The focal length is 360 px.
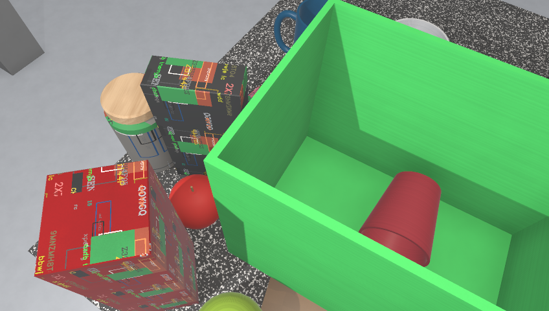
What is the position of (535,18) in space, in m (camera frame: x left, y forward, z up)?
(-0.488, 0.668, 0.256)

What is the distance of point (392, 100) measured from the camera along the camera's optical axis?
0.377m

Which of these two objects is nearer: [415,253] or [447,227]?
[415,253]

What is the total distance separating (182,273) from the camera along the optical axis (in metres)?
0.325

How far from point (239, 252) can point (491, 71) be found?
0.298m

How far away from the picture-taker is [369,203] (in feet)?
1.511

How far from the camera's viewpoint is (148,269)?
24.8 cm

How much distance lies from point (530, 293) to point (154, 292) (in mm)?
360

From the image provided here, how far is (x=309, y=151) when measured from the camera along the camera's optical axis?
0.496m

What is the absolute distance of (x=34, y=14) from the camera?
1.841 metres

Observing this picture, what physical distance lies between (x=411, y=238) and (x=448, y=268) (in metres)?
0.106

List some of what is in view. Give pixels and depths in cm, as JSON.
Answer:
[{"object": "jar", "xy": [134, 121], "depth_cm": 37.9}, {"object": "cup", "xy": [406, 216], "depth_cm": 37.3}, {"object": "box", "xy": [116, 239], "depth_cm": 22.5}]

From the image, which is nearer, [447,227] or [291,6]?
[447,227]

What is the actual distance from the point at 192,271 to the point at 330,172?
0.215 m

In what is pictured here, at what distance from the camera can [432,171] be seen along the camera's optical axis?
0.431 metres

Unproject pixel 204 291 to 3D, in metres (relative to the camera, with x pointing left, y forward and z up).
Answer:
(0.080, 0.405, -0.154)

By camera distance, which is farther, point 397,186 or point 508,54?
point 508,54

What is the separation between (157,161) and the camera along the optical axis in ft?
1.477
